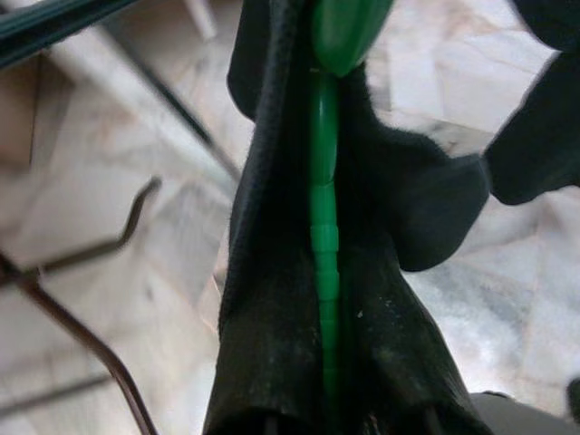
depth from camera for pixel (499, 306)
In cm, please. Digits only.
63.3

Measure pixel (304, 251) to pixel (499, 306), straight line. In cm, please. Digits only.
68.8

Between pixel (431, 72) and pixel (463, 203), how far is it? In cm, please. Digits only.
90.3

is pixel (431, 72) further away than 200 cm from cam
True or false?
false

